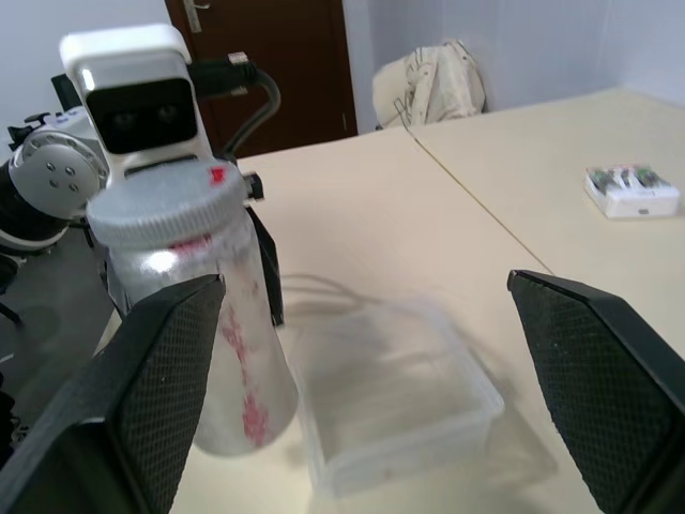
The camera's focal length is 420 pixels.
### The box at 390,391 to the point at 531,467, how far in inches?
About 3.6 inches, straight-line.

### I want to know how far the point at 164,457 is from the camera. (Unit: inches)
Around 2.6 inches.

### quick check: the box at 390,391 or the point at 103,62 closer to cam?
The point at 103,62 is closer.

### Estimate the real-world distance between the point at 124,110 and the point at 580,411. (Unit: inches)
roughly 6.9 inches

